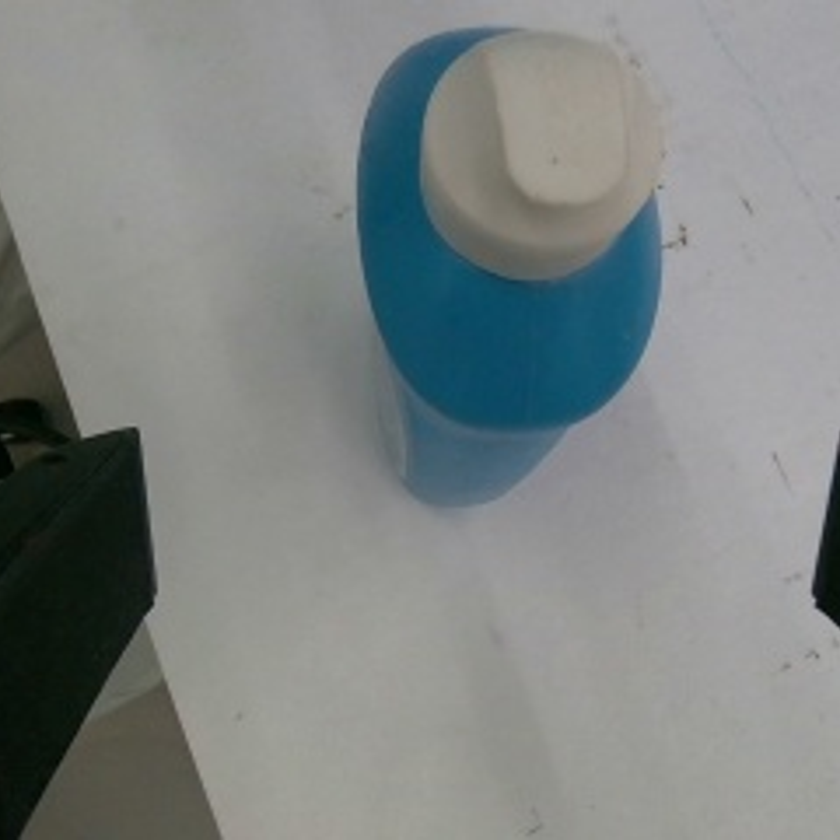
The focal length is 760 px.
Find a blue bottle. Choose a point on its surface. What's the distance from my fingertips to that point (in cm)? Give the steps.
Where the fingertips would meet: at (471, 463), depth ≈ 11.2 cm
Blue bottle: at (509, 218), depth ≈ 9.6 cm
Forward = object depth − fingertip depth = 9.6 − 11.2 = -1.6 cm
Right of the fingertips ≈ 0.3 cm
Down from the fingertips ≈ -3.2 cm
Total distance = √(forward² + right² + down²) = √((-1.6)² + 0.3² + (-3.2)²) = 3.6 cm
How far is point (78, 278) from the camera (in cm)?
29.3
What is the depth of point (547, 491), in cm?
28.1
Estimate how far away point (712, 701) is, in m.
0.27
